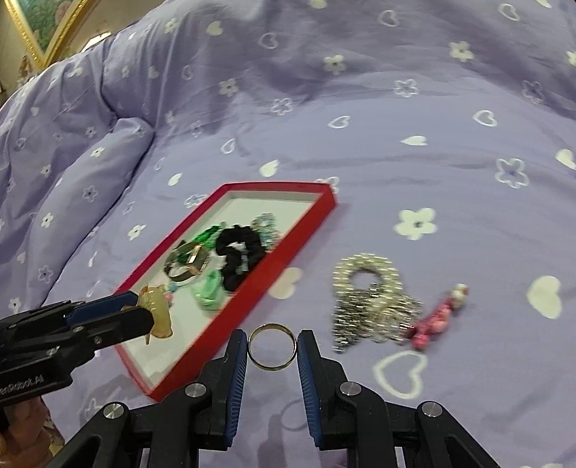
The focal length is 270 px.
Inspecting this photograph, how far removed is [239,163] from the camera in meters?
0.511

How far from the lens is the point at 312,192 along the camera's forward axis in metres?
0.335

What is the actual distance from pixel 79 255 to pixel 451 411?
0.784 meters

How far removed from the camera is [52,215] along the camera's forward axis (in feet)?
1.759

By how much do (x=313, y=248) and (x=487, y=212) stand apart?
185mm

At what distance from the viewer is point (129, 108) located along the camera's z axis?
73.5 centimetres

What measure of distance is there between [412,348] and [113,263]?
0.523 m

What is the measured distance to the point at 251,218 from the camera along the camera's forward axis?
14.93 inches

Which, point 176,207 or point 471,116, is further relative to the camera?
point 176,207

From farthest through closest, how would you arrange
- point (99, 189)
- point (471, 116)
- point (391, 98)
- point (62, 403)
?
point (99, 189), point (391, 98), point (471, 116), point (62, 403)

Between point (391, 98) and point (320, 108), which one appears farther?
point (320, 108)

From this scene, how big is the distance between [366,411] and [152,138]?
88.2 centimetres

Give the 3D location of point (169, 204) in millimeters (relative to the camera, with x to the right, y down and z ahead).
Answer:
(-240, -65, 522)

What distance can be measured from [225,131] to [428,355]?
1.904ft

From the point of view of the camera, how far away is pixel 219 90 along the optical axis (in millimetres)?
558

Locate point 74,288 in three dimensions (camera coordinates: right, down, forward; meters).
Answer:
(-0.469, 0.106, 0.460)

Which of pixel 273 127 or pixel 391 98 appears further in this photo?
pixel 273 127

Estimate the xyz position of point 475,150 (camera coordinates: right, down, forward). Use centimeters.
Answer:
(23.6, -11.2, 27.4)

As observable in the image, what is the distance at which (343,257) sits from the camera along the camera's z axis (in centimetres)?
25.7

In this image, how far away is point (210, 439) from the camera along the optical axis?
5.8 centimetres

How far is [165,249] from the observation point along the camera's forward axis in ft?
1.252

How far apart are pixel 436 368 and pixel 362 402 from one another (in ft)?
0.378

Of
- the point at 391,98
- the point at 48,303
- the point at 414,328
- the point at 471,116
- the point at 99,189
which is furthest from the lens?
the point at 99,189
